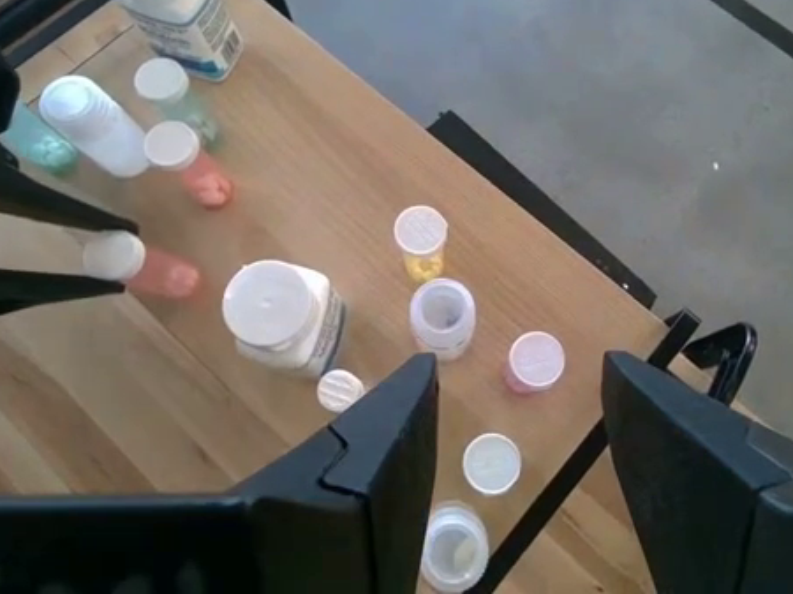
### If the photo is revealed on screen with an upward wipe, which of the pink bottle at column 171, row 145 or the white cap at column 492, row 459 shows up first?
the white cap

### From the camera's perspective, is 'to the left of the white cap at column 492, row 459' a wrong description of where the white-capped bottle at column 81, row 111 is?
no

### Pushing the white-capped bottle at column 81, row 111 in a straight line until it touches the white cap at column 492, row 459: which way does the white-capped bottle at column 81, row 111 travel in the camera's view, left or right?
right

